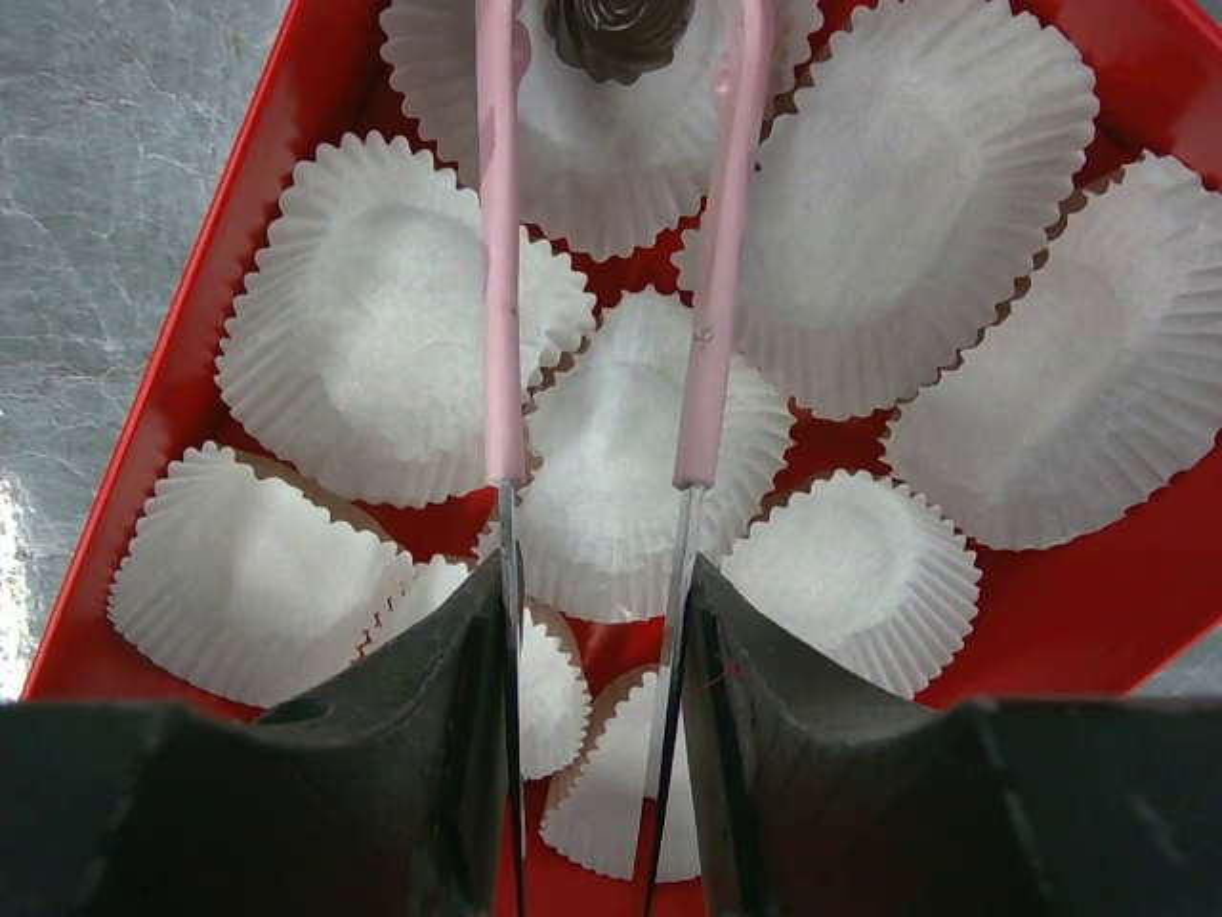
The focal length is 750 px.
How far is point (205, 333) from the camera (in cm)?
14.4
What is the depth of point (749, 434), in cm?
17.6
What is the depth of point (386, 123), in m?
0.163
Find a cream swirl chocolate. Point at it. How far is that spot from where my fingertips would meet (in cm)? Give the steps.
Where the fingertips would meet: pixel (598, 564), depth ≈ 14.9 cm
Cream swirl chocolate: pixel (617, 39), depth ≈ 14.9 cm
Ahead = object depth − fingertip depth = 14.9 − 14.9 = 0.0 cm
Right of the fingertips ≈ 0.4 cm
Down from the fingertips ≈ -10.5 cm
Distance = √(ahead² + right² + down²) = √(0.0² + 0.4² + (-10.5)²) = 10.5 cm
